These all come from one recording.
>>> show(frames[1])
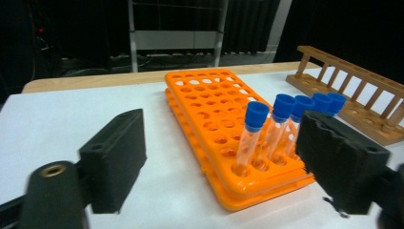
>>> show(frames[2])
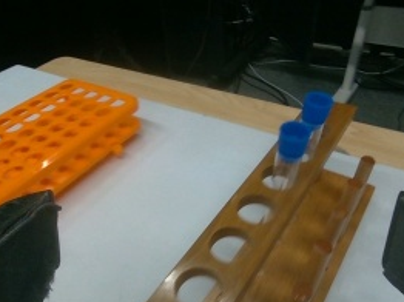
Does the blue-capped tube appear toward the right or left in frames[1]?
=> right
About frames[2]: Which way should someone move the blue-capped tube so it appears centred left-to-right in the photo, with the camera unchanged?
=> left
